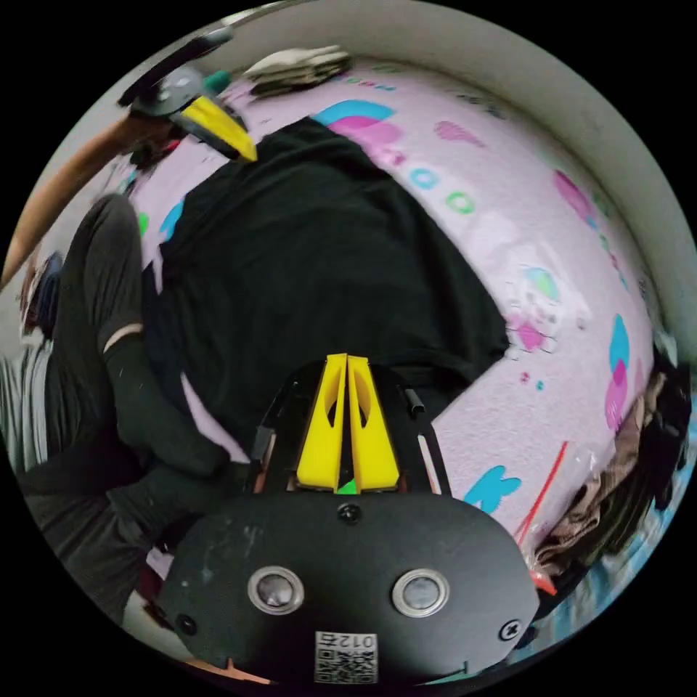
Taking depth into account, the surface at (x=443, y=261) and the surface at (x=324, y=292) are 152mm apart.
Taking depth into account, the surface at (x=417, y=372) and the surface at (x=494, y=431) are 150mm apart.
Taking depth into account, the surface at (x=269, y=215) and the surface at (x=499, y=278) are 340mm apart.
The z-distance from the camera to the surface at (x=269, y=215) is 246mm.
